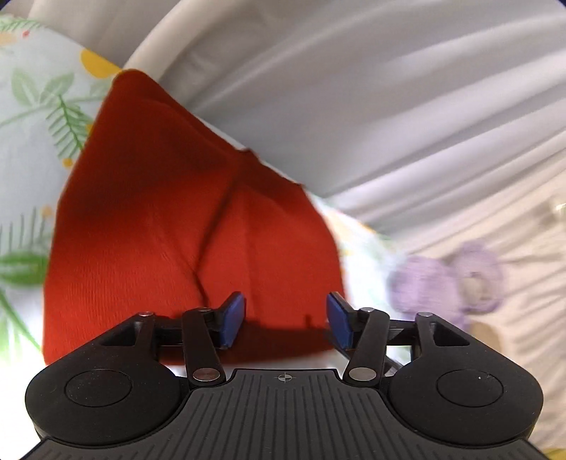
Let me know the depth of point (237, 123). approximately 37.8 cm
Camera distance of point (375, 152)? approximately 46.3 cm
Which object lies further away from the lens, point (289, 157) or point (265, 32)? point (289, 157)
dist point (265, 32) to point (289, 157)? approximately 23.8 cm
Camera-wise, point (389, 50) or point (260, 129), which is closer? point (389, 50)
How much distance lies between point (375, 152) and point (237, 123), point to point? approximately 25.8 cm
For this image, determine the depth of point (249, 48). approximately 27.0 cm
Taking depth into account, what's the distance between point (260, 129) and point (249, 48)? approximately 14.3 cm
